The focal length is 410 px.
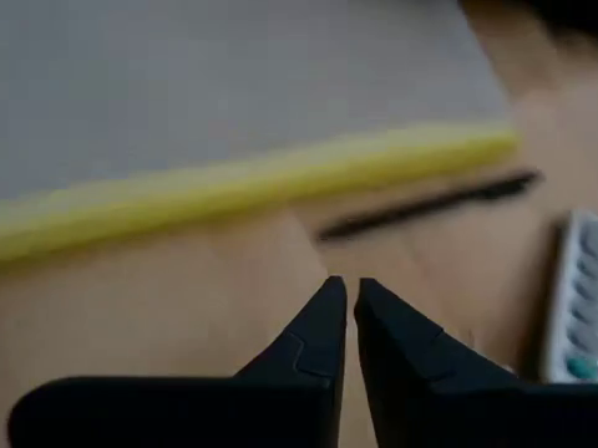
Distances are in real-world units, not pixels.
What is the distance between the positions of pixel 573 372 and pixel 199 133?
0.682ft

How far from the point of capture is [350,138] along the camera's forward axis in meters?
0.219

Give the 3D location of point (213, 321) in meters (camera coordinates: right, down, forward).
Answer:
(-0.037, 0.043, 0.178)

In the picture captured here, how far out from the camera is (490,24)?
10.90 inches

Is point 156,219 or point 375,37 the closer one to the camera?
point 156,219

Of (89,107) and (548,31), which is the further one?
(548,31)

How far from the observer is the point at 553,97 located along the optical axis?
26.8cm

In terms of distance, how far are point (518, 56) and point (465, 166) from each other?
108 mm

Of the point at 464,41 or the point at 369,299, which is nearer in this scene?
the point at 369,299

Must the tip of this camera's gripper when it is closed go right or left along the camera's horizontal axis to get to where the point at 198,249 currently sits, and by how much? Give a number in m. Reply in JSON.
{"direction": "left", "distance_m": 0.059}

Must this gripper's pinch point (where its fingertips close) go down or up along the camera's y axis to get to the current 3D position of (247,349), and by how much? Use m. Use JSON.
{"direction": "down", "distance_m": 0.036}

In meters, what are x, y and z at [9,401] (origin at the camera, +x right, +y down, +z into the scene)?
(-0.110, 0.067, 0.154)

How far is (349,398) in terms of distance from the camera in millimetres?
178

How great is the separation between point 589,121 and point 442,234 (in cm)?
15.3

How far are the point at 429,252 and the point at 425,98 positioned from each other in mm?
94

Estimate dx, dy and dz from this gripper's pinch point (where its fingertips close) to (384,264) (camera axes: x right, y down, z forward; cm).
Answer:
(3.0, 0.2, 9.4)

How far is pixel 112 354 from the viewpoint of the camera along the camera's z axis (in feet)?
0.544

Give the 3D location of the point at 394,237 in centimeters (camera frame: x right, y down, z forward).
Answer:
(5.0, 0.7, 20.9)

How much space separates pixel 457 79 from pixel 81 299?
0.240 m

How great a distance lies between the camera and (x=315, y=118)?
22.0 cm

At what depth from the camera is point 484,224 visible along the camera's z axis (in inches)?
8.78

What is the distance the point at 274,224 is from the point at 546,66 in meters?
0.229

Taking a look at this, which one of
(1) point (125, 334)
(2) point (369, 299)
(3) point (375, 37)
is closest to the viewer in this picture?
(2) point (369, 299)

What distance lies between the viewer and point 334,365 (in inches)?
2.42

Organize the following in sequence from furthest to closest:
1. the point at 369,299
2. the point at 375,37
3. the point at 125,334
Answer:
the point at 375,37, the point at 125,334, the point at 369,299

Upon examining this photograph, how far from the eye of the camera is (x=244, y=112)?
213mm

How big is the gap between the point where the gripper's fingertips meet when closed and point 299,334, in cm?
3.9
